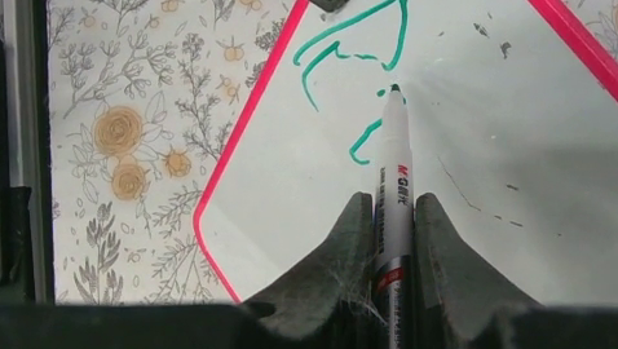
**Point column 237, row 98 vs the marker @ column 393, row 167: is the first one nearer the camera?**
no

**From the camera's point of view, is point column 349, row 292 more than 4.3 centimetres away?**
yes

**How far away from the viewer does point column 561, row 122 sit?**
0.158 metres

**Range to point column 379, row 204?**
0.139 metres

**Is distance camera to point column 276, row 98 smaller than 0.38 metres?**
yes

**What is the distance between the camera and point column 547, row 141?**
0.164 metres

